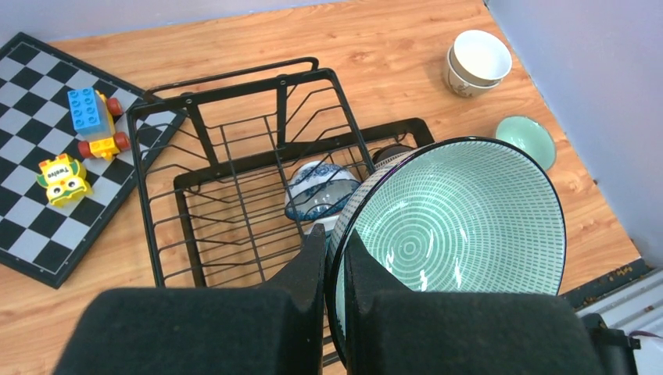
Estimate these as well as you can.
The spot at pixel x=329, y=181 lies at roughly 46cm from the camera.
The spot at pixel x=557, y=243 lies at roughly 15cm from the camera.
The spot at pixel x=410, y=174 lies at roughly 15cm from the camera.
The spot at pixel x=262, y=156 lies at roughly 52cm from the camera.
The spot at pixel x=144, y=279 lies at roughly 48cm from the camera.
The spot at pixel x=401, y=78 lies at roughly 68cm from the camera.
